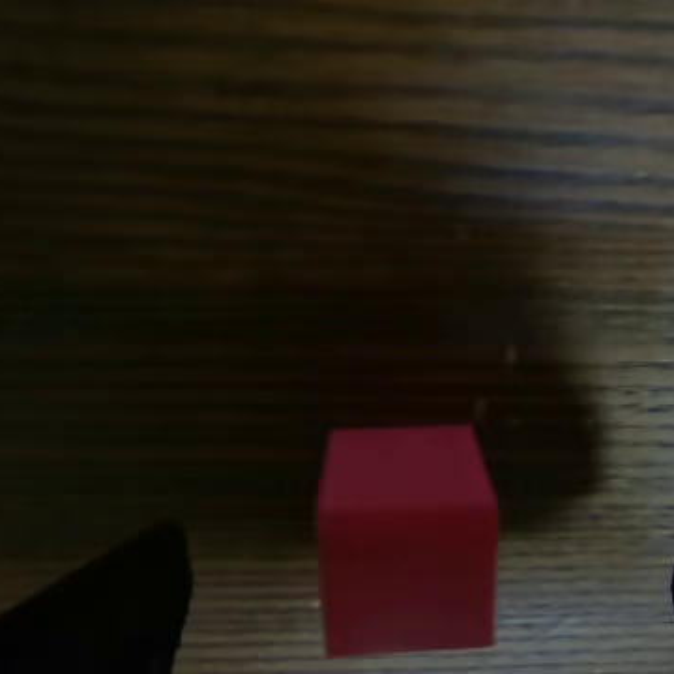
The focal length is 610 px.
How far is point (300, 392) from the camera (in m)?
0.108
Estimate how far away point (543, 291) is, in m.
0.106
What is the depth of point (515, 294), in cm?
10.6
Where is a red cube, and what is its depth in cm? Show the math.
Pixel: (407, 504)
Edge pixels: (321, 543), (497, 538)
Apparent size = √((497 − 321)² + (543 − 538)²) = 176 px
Real size ≈ 2.4 cm
Depth = focal length × real size ÷ apparent size = 610 × 2.4 ÷ 176 = 8.3 cm
